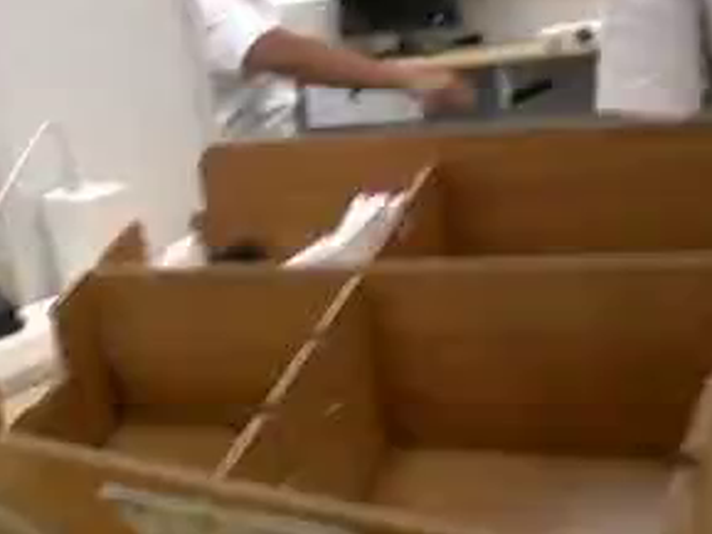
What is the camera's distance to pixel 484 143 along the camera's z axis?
0.303 meters

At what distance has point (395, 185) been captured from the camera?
325 mm

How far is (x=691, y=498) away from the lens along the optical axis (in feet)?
0.631

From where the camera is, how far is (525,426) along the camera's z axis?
0.281 meters

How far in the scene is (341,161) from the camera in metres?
0.335
